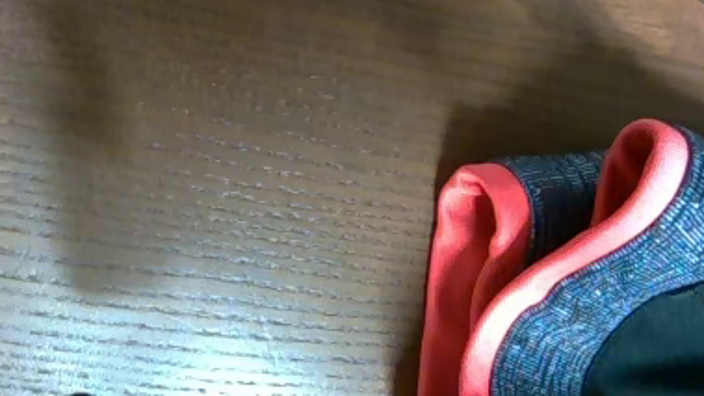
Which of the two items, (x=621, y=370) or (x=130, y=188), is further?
(x=621, y=370)

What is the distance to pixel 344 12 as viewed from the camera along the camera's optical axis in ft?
0.491

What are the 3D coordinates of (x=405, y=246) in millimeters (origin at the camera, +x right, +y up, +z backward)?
(15, -13, -164)

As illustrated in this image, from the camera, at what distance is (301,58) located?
0.489 feet

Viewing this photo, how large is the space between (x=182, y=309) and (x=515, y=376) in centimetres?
8.4

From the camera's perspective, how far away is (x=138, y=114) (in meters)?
0.142

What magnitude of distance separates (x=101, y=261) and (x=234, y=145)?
43mm

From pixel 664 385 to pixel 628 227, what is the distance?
70 mm

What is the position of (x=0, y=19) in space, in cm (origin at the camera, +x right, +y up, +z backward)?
(-7.7, 3.9, -13.2)

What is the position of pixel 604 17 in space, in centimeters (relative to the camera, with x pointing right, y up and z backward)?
(6.9, 4.9, -16.6)

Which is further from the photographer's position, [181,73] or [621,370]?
[621,370]

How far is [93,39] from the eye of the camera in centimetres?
13.7

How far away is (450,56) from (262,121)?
0.169 ft

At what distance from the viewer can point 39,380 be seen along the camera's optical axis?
0.483 ft

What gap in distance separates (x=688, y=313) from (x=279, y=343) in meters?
0.116

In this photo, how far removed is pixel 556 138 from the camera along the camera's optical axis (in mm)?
169

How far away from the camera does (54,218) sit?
142 mm

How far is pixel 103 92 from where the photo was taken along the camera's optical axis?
13.9 centimetres

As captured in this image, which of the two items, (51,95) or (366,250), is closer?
(51,95)

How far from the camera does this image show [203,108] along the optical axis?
14.5 centimetres

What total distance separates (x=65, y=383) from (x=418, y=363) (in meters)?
0.094
